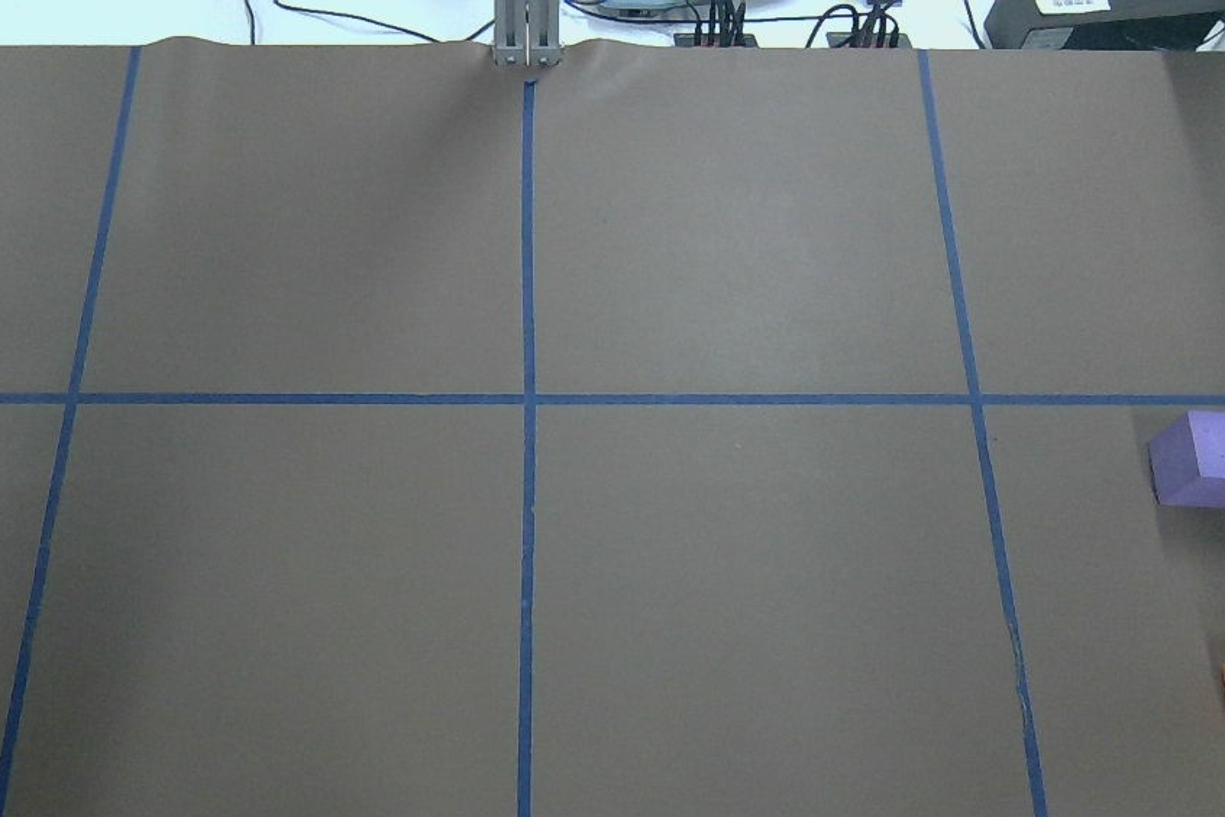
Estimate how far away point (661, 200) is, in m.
0.98
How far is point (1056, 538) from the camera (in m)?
0.86
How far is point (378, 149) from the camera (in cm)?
99.3
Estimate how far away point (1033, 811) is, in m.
0.78
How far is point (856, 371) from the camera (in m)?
0.92
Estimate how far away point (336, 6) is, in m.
1.20
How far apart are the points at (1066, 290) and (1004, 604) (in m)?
0.32
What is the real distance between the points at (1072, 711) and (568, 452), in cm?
46.4
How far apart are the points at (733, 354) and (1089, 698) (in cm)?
41.5
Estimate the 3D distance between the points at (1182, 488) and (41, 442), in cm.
97.9
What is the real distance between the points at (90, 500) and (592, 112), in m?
0.61
